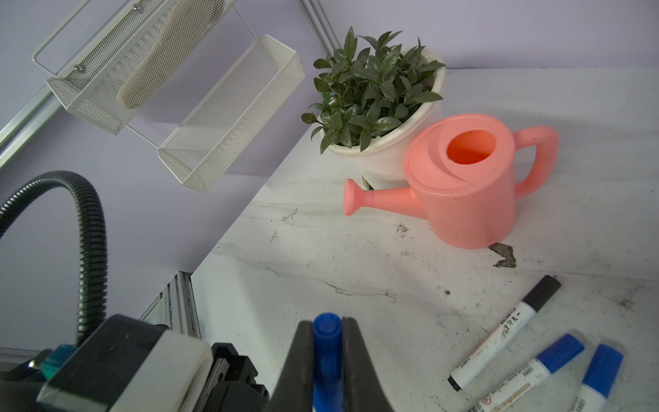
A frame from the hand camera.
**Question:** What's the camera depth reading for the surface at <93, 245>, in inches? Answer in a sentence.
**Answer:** The surface at <93, 245> has a depth from the camera of 4.6 inches.

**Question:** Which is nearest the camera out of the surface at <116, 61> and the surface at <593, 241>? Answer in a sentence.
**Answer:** Of the surface at <116, 61> and the surface at <593, 241>, the shallower in depth is the surface at <593, 241>.

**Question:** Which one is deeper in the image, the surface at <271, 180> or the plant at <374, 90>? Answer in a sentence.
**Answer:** Checking the plant at <374, 90> against the surface at <271, 180>, the farther from the camera turns out to be the surface at <271, 180>.

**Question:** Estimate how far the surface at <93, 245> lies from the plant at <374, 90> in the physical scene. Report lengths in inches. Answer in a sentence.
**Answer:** The 3D distance between the plant at <374, 90> and the surface at <93, 245> comes to 9.8 inches.

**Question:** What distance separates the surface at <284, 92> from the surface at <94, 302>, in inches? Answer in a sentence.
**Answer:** The distance of the surface at <284, 92> from the surface at <94, 302> is about 18.1 inches.

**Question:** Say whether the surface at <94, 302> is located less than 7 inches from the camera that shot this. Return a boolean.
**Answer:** True

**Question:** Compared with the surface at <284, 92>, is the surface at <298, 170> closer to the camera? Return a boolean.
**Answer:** False

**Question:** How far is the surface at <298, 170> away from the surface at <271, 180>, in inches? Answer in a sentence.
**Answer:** distance from the surface at <298, 170> to the surface at <271, 180> is roughly 3.7 inches

